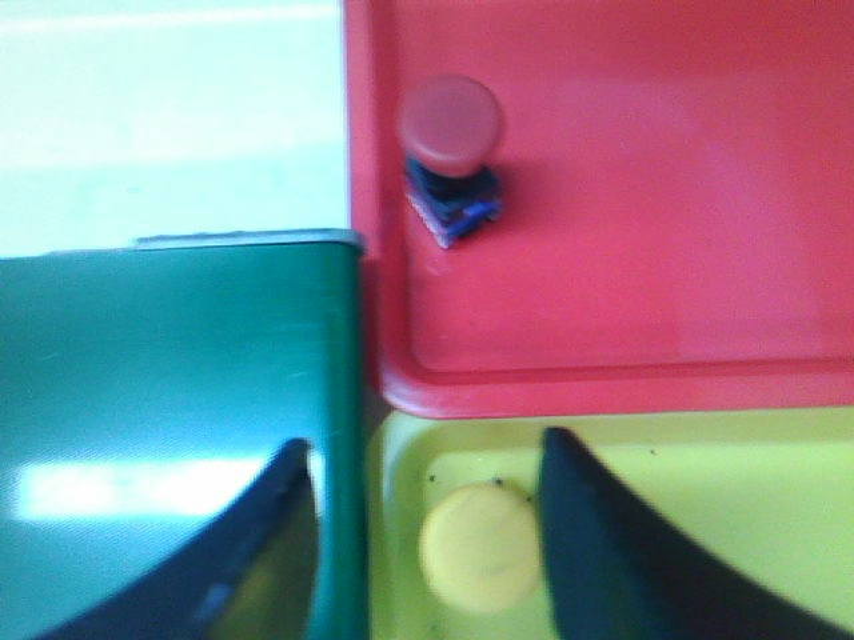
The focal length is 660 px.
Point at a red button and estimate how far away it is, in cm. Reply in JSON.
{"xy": [449, 114], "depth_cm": 23.8}
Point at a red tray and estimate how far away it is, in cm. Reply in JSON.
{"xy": [665, 263], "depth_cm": 30.1}
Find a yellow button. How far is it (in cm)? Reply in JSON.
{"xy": [478, 546], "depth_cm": 20.1}
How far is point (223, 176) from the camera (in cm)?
32.2
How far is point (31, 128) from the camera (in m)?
0.331
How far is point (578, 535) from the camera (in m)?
0.091
